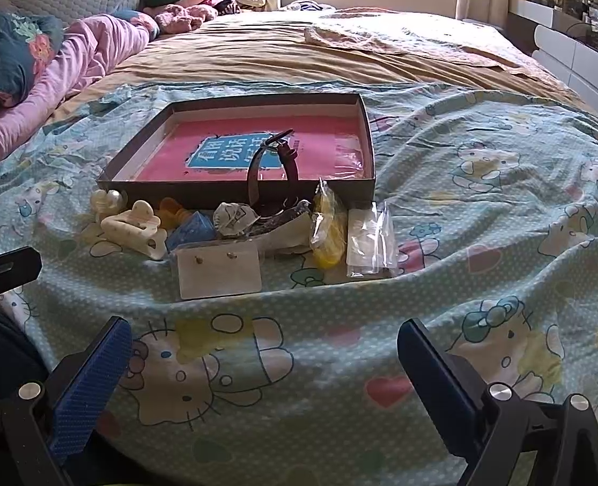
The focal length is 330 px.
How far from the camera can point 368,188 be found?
0.291 m

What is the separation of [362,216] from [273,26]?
4.019ft

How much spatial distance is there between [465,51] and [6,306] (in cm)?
116.4

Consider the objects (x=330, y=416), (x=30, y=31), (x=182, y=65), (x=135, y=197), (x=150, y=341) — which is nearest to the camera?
(x=330, y=416)

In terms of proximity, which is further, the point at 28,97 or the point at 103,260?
the point at 28,97

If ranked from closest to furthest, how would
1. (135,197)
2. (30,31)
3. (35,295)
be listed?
(35,295), (135,197), (30,31)

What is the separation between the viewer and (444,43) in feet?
2.710

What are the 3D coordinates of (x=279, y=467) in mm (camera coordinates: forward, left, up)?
(179, 9, -147)

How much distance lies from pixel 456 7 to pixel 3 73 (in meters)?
3.024

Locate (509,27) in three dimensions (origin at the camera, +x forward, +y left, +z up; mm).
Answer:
(1834, -1783, 1704)

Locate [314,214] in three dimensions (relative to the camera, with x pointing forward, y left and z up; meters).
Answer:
(0.257, -0.012, 0.022)

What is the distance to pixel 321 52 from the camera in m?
0.766

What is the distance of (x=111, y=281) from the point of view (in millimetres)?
260

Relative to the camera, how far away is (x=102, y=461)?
188mm

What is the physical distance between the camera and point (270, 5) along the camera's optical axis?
206.4 centimetres

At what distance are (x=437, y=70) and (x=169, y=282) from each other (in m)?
0.713

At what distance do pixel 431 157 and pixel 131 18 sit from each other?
1455 mm

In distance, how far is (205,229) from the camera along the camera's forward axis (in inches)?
10.04

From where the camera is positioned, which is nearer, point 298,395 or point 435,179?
point 298,395

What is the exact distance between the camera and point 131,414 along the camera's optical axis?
20.5cm

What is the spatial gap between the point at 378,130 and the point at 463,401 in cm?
41.4

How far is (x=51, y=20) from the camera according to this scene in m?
0.589

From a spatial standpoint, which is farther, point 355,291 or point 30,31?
point 30,31
